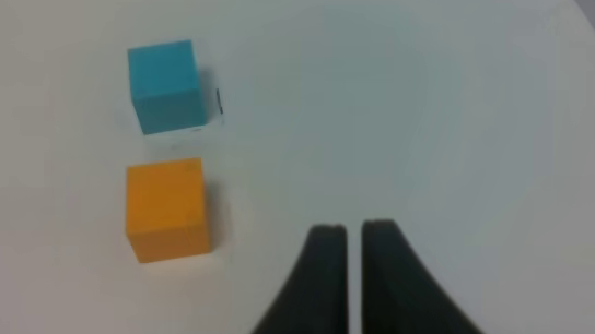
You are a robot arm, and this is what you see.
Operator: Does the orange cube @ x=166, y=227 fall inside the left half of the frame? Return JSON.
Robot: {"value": "yes"}
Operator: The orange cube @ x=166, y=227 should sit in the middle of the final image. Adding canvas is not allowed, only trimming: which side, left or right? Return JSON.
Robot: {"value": "right"}
